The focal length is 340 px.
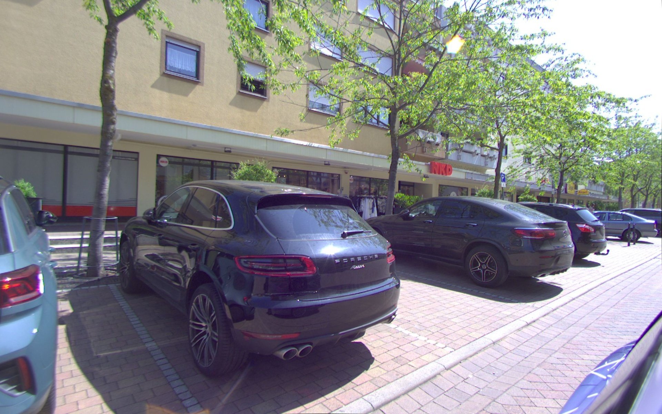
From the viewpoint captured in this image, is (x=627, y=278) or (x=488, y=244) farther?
(x=627, y=278)

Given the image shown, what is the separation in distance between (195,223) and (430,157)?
20.1 meters

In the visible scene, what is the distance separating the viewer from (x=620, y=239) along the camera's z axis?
1686 cm

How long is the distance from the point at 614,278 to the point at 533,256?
3.47 m

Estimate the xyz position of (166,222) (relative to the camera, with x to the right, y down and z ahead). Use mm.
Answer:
(-1992, 228, 4256)

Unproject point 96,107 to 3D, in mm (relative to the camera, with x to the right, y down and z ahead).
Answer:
(-5915, -2356, 8811)

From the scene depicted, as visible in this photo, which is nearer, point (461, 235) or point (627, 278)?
point (461, 235)

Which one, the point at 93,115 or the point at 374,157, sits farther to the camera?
the point at 374,157

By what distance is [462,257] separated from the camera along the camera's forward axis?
21.7 ft

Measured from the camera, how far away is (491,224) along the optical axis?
620 centimetres

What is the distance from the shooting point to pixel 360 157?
48.8ft

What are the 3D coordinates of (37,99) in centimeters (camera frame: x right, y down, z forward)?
(-679, -234, 803)

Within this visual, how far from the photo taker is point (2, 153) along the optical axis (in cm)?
937

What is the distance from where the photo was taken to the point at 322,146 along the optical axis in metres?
13.5

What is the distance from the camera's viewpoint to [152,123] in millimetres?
9667

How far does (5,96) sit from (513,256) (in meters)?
11.1

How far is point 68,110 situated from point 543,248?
1077cm

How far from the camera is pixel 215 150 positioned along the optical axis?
510 inches

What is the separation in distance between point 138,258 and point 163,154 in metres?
8.23

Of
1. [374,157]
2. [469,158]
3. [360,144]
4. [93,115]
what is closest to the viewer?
[93,115]

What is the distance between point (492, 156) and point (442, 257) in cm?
2125

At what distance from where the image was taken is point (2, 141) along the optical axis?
9.38m

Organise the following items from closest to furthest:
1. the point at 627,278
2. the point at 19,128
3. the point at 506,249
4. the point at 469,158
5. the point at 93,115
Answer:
the point at 506,249 → the point at 627,278 → the point at 93,115 → the point at 19,128 → the point at 469,158
